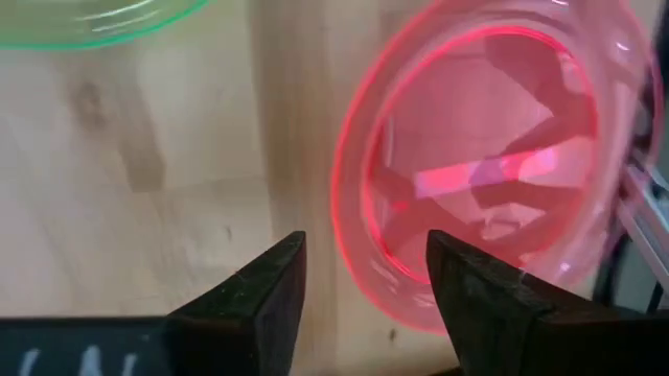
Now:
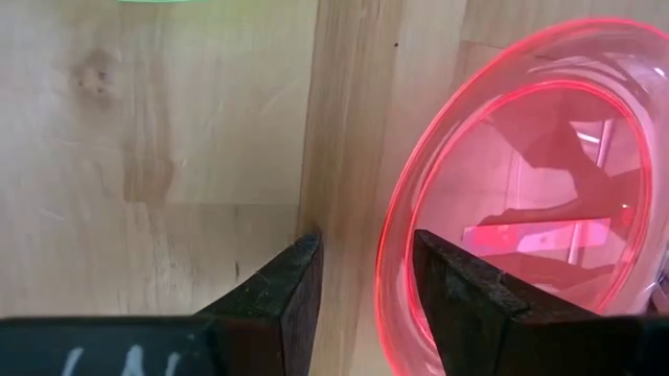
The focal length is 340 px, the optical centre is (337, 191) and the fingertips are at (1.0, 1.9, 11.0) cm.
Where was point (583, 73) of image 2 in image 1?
[499, 19]
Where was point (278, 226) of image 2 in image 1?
[251, 192]
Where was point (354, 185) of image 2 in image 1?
[309, 150]
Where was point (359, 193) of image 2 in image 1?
[314, 156]
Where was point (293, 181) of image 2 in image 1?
[255, 157]
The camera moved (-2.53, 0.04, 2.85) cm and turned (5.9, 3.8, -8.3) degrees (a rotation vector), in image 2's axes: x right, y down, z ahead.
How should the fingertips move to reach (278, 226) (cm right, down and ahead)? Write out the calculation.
Same point in image 1: (251, 192)
Lens distortion: small
Corrected for the turn = (251, 192) rotated by (-5.9, -3.8, 8.3) degrees = (224, 213)
Disparity in x = 224 - 278 = -54 px
Pixels from centre = 224 - 337 = -113 px
Depth = (focal length * move right - pixels from centre * move ahead) / disparity = (340 * (-2.53) - (-113) * 2.85) / (-54) = (-860.2 - (-322.05)) / (-54) = -538.15 / (-54) = 10.0 cm
Right of the camera = (x - centre x) * depth / focal length = (278 - 337) * 10.0 / 340 = -1.7 cm
Down from the camera = (y - centre y) * depth / focal length = (226 - 191) * 10.0 / 340 = 1.0 cm
From the fingertips = (right, down, depth) - fingertips = (-1.7, 1.0, 10.0) - (1.0, 1.9, 11.0) = (-2.7, -0.9, -1.0) cm
Would closing now pinch that exact spot? maybe
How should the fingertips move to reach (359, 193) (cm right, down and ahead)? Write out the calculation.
Same point in image 1: (314, 156)
Lens distortion: small
Corrected for the turn = (314, 156) rotated by (-5.9, -3.8, 8.3) degrees = (294, 186)
Disparity in x = 294 - 359 = -65 px
Pixels from centre = 294 - 337 = -43 px
Depth = (focal length * move right - pixels from centre * move ahead) / disparity = (340 * (-2.53) - (-43) * 2.85) / (-65) = (-860.2 - (-122.55)) / (-65) = -737.65 / (-65) = 11.3 cm
Right of the camera = (x - centre x) * depth / focal length = (359 - 337) * 11.3 / 340 = 0.7 cm
Down from the camera = (y - centre y) * depth / focal length = (193 - 191) * 11.3 / 340 = 0.1 cm
From the fingertips = (right, down, depth) - fingertips = (0.7, 0.1, 11.3) - (1.0, 1.9, 11.0) = (-0.3, -1.8, 0.3) cm
Would closing now pinch that exact spot? maybe
